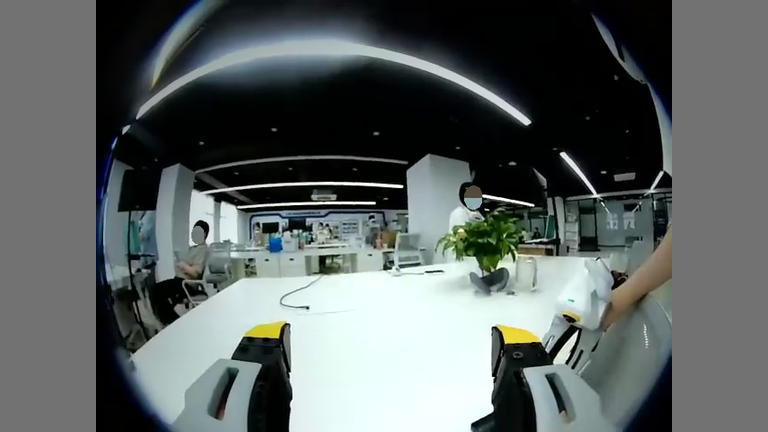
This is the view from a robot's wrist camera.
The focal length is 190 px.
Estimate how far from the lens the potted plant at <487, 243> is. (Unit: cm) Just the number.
70.6
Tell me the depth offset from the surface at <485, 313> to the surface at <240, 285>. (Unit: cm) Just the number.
24.7
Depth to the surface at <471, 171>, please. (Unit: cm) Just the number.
391.1
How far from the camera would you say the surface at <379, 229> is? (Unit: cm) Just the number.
360.4
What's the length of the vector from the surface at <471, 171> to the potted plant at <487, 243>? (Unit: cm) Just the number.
377.0
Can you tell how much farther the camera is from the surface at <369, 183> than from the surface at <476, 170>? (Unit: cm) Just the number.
99.4
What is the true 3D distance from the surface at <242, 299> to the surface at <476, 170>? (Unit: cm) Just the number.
455.0
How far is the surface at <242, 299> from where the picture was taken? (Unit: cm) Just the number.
54.4
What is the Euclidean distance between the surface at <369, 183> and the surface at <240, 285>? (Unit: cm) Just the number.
451.0
